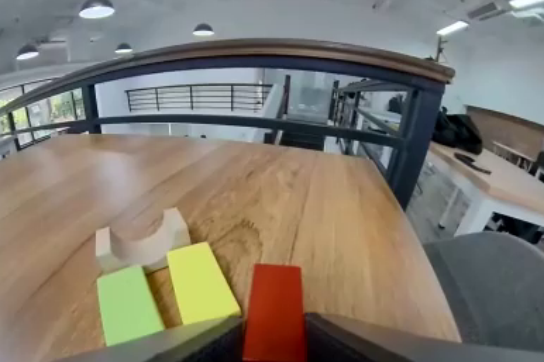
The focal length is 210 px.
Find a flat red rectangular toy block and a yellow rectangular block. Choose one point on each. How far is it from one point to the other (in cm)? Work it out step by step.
Flat red rectangular toy block: pixel (274, 314), depth ≈ 10.1 cm
Yellow rectangular block: pixel (202, 281), depth ≈ 11.5 cm
Offset across the image ≈ 4.3 cm
Depth offset = 11.5 - 10.1 = 1.4 cm
Straight-line distance = sqrt(offset across the image^2 + depth offset^2) = sqrt(4.3^2 + 1.4^2) = 4.5 cm
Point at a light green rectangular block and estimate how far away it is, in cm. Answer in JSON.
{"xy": [130, 304], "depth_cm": 9.7}
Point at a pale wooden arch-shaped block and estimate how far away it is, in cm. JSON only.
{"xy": [145, 244], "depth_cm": 13.8}
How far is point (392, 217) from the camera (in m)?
0.214
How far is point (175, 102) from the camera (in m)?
5.689
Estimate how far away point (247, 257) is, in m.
0.153
